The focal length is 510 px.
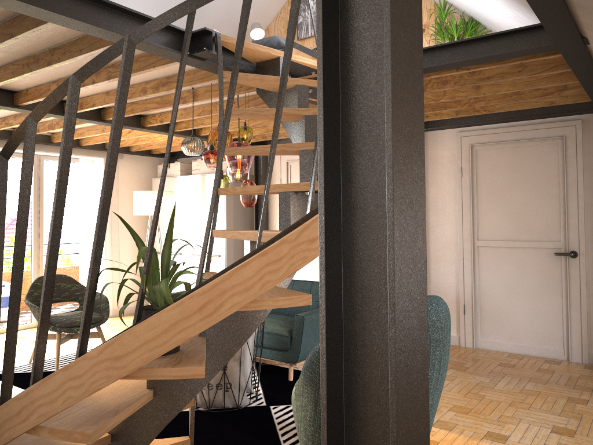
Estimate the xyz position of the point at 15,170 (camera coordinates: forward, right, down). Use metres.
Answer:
(6.51, -3.57, -0.38)

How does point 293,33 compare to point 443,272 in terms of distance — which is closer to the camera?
point 293,33

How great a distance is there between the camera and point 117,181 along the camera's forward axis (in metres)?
7.41

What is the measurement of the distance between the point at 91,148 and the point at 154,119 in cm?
205

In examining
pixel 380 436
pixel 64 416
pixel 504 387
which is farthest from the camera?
pixel 504 387

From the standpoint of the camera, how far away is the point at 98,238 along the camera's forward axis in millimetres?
1853

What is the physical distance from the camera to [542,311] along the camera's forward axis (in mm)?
5061

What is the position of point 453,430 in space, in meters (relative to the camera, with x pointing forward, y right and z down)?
(3.35, 1.02, 1.50)

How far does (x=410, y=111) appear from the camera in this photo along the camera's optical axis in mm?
850

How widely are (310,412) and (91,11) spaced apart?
2.32 meters

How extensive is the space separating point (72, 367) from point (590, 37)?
2.93 metres

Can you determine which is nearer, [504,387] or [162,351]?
[162,351]

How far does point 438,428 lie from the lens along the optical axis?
11.1 feet

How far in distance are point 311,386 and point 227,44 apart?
1996mm

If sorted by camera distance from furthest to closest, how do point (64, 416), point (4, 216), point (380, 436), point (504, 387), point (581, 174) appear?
1. point (581, 174)
2. point (504, 387)
3. point (4, 216)
4. point (64, 416)
5. point (380, 436)

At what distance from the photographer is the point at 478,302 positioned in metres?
5.41

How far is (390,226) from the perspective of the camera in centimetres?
79

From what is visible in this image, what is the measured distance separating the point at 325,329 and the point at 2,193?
1.79 m

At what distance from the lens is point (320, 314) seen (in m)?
0.86

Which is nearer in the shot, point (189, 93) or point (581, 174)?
point (189, 93)

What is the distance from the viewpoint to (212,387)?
3699 millimetres

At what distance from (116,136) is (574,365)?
15.3 feet

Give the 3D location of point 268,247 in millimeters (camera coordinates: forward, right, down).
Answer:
(1847, -99, 169)
